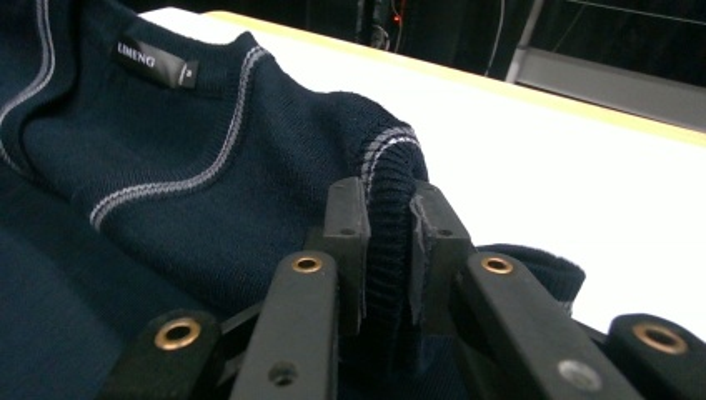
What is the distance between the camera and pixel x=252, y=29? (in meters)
About 0.575m
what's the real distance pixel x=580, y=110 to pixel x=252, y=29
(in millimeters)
About 483mm
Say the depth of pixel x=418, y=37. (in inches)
About 71.3in
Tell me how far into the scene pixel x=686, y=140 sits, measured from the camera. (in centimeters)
About 37.2cm
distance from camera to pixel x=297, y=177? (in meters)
About 0.148m
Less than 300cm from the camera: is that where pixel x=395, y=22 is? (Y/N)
Y
